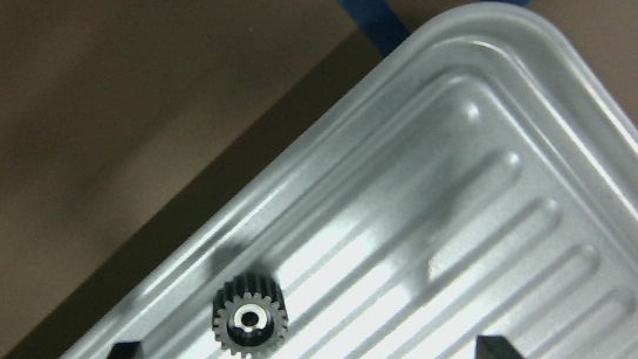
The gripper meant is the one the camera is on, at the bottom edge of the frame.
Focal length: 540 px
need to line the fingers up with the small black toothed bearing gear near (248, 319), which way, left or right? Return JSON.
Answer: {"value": "left"}
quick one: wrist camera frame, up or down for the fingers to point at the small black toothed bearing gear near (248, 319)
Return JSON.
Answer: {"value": "up"}
